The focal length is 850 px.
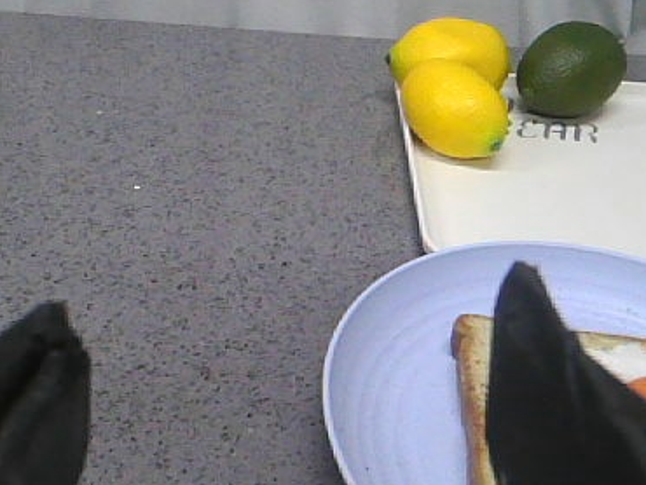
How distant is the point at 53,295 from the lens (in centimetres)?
41.3

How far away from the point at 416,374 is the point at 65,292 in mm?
173

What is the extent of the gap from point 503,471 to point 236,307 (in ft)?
1.03

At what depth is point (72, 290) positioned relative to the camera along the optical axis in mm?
418

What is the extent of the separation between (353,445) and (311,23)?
48.6 cm

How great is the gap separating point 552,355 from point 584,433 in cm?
1.1

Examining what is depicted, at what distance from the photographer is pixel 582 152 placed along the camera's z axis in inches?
23.01

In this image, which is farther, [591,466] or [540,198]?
[540,198]

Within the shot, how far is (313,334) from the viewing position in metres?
0.41

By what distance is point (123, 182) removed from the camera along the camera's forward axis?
50.5 cm

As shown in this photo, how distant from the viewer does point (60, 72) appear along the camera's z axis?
2.058 feet

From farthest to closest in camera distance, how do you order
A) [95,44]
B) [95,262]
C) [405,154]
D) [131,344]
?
[95,44]
[405,154]
[95,262]
[131,344]

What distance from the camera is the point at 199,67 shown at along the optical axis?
654mm

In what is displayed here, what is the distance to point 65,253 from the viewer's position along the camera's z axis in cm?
44.2

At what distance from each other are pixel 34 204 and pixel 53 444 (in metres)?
0.41

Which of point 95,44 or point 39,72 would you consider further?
point 95,44

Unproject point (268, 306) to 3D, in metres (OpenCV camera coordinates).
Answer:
(-0.027, 0.031, 0.421)

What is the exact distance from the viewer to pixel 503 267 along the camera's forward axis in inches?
16.65

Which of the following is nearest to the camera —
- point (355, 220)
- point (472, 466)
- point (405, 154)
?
point (472, 466)

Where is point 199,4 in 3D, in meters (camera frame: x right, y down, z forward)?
(-0.105, -0.203, 0.717)

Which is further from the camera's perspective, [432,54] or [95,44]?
[95,44]

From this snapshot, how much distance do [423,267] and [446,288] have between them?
1.6 centimetres

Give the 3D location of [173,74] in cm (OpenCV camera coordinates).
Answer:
(-11.4, -12.8, 64.1)
